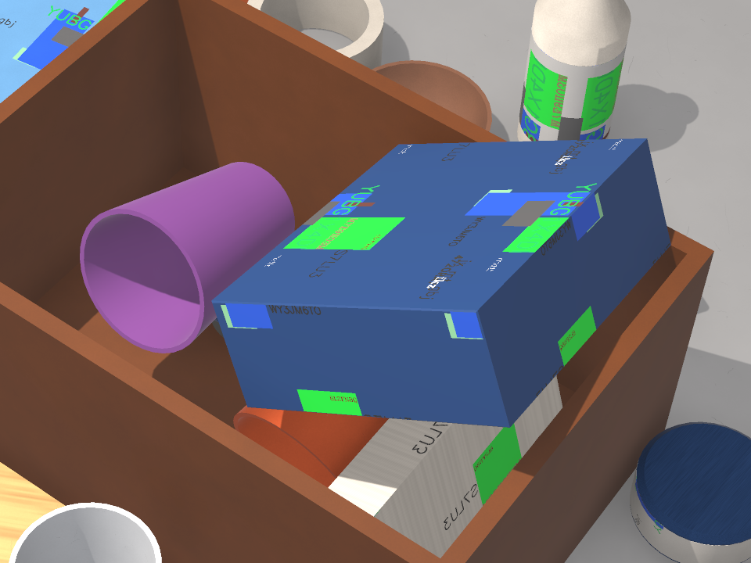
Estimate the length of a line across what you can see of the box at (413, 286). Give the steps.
True size: about 21.8 cm
Edge pixels: (223, 291), (638, 281)
Size in pixels = sqrt((638 - 223)^2 + (291 - 281)^2) = 415 px
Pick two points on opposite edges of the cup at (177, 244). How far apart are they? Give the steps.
True size: about 12.7 cm
Edge pixels: (104, 318), (257, 165)
Size in pixels = sqrt((257 - 104)^2 + (318 - 165)^2) = 216 px
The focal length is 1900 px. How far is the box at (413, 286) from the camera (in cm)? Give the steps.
Distance from the camera = focal length * true size / size in pixels = 1900 * 21.8 / 415 = 99.8 cm
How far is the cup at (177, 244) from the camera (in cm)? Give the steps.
Distance from the camera = focal length * true size / size in pixels = 1900 * 12.7 / 216 = 111.7 cm
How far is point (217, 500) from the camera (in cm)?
98.2
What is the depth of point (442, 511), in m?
1.052
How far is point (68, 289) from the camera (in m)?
1.209
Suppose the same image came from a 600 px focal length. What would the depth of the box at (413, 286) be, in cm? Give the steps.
Distance from the camera = focal length * true size / size in pixels = 600 * 21.8 / 415 = 31.5 cm
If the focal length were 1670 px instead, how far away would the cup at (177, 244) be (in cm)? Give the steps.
Distance from the camera = focal length * true size / size in pixels = 1670 * 12.7 / 216 = 98.2 cm
